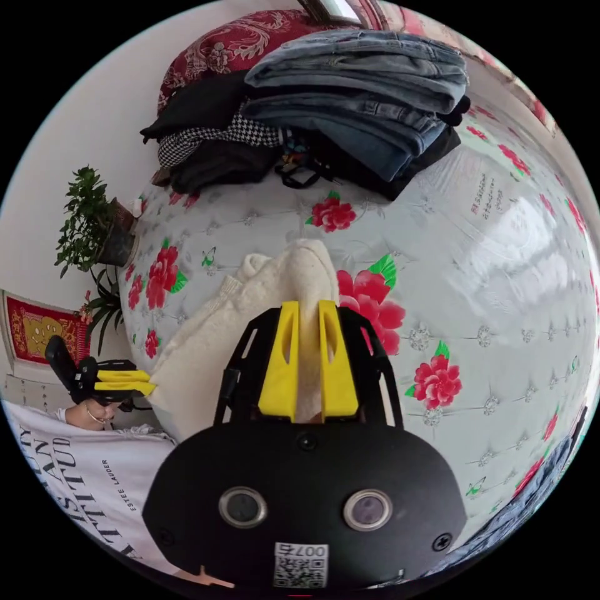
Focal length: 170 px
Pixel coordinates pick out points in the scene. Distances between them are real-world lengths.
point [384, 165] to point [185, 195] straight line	57.7 cm
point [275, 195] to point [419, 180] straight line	28.9 cm
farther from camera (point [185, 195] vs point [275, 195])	Point [185, 195]
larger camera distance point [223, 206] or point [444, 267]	Point [223, 206]
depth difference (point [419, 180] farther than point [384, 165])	5.1 cm
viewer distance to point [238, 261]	31.7 cm
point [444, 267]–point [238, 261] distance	35.5 cm
